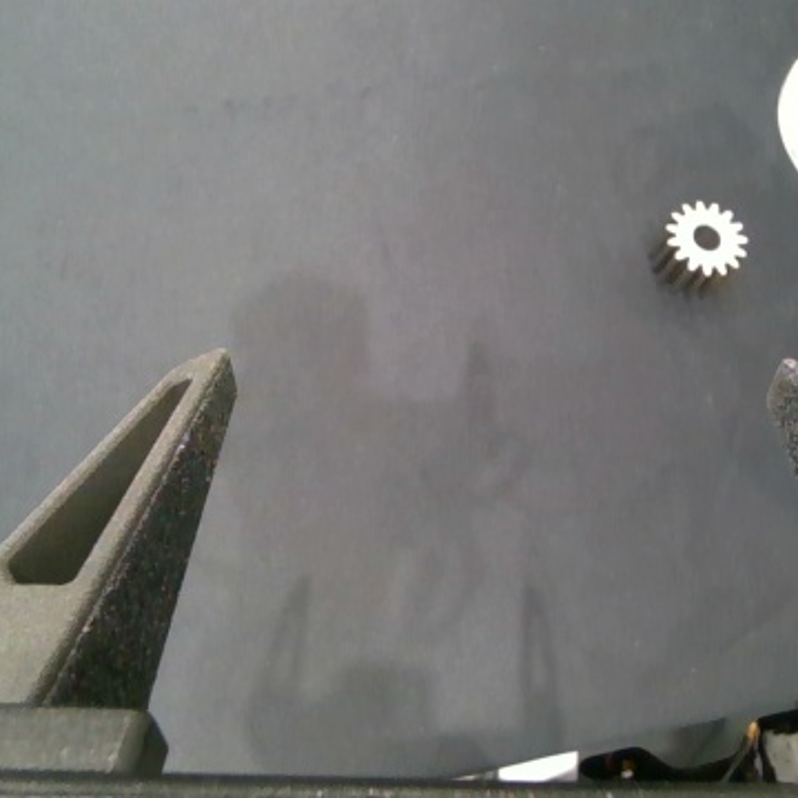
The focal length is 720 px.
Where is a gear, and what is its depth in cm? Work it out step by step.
Position in the image: (701, 251)
Endpoints: (669, 236), (738, 261)
Size in the image = √((738 - 669)² + (261 - 236)²) = 73 px
Actual size ≈ 3.7 cm
Distance = focal length × actual size / size in the image = 720 × 3.7 / 73 = 36.5 cm
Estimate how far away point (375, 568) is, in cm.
32.6
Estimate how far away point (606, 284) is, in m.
0.382
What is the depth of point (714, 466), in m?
0.357
